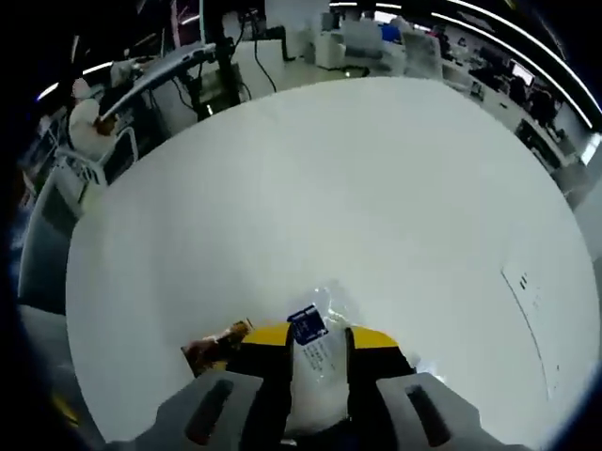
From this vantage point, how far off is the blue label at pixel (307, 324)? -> 0.120 metres
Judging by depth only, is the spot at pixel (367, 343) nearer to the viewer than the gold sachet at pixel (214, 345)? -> yep
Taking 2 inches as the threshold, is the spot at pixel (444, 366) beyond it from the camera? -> yep
